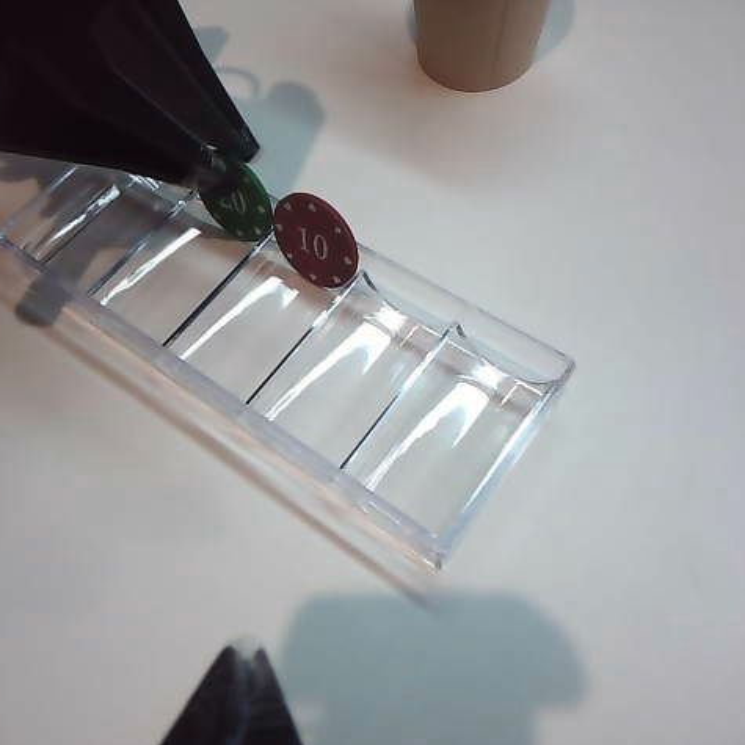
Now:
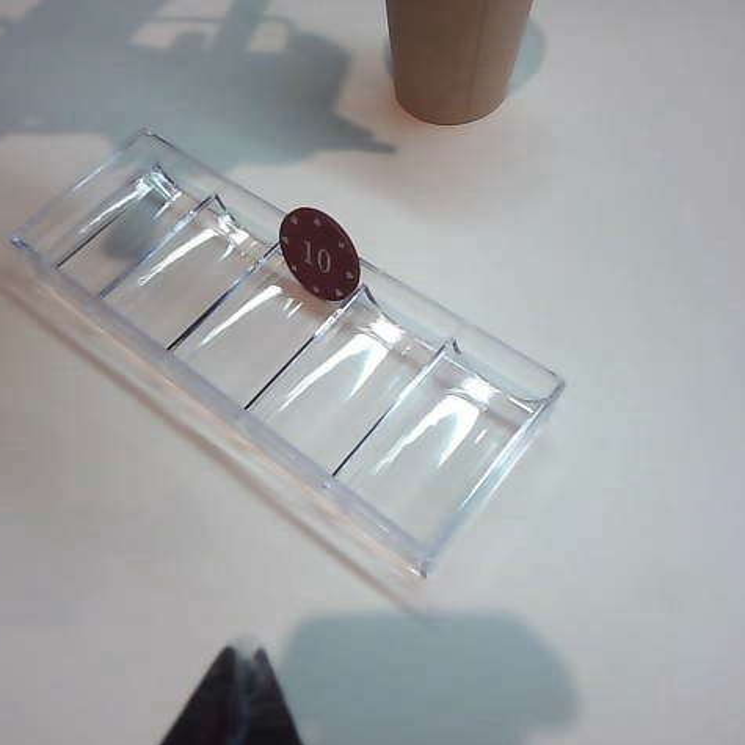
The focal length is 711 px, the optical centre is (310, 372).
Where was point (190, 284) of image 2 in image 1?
[183, 276]
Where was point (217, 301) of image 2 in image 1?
[211, 294]
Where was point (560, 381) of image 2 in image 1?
[570, 363]
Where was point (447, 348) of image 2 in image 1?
[452, 333]
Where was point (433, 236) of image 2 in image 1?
[432, 217]
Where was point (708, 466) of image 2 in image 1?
[724, 444]
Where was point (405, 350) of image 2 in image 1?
[408, 336]
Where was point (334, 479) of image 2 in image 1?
[342, 472]
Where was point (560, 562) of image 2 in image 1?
[578, 548]
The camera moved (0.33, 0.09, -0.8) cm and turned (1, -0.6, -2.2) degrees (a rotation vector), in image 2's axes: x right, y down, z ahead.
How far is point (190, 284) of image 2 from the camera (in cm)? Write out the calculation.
In image 1: (183, 276)
Lens distortion: small
Without the rotation = (183, 276) rotated by (-1, 0.6, 2.2) degrees = (194, 284)
Shift in x = 194 - 190 = 4 px, too small to triangulate
Estimated depth ≈ 29.5 cm
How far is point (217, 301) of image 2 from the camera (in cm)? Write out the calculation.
In image 1: (211, 294)
Lens distortion: small
Without the rotation = (211, 294) rotated by (-1, 0.6, 2.2) degrees = (222, 303)
Shift in x = 222 - 217 = 5 px, too small to triangulate
Estimated depth ≈ 28.9 cm
